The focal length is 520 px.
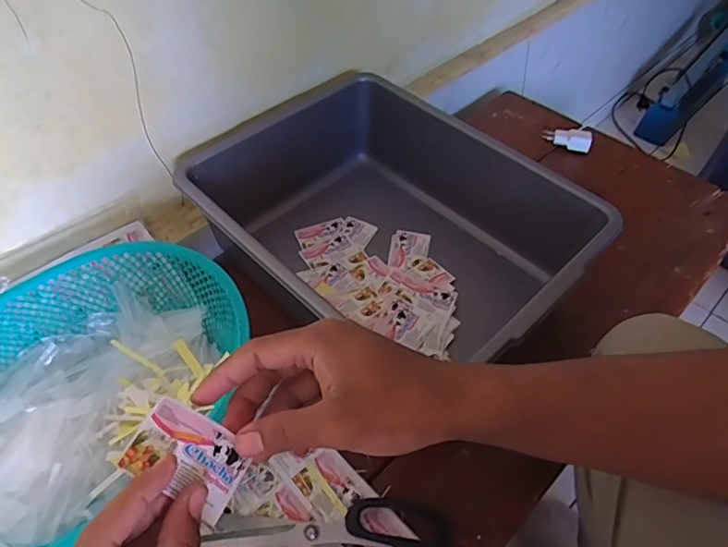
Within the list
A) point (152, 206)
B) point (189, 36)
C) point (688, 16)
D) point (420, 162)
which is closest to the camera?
point (189, 36)

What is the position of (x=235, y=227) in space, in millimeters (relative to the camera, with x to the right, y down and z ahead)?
(-126, -45, 506)

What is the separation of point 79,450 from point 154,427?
18.7 cm

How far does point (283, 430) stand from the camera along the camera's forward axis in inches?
11.28

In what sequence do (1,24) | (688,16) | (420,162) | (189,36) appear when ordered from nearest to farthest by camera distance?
(1,24) → (189,36) → (420,162) → (688,16)

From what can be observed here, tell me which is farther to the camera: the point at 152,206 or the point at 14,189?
the point at 152,206

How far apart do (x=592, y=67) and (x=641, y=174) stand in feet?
2.11

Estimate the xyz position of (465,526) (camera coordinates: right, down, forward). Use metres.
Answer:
(0.088, 0.221, 0.452)

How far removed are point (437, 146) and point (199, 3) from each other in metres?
0.31

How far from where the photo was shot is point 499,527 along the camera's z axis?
1.492 ft

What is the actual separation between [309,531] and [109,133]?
1.398ft

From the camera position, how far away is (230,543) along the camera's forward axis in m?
0.43

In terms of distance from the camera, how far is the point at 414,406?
277mm

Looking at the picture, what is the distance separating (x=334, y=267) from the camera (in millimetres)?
630

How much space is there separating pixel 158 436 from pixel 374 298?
329mm

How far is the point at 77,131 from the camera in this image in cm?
50.1

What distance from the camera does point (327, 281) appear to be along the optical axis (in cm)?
61.6

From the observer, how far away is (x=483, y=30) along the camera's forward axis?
879mm

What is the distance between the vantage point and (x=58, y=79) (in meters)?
0.47

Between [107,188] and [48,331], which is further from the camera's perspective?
[107,188]

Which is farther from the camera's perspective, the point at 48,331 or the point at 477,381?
the point at 48,331

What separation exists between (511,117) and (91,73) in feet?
2.00

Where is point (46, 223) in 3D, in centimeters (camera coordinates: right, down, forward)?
(-32.2, -5.1, 52.6)
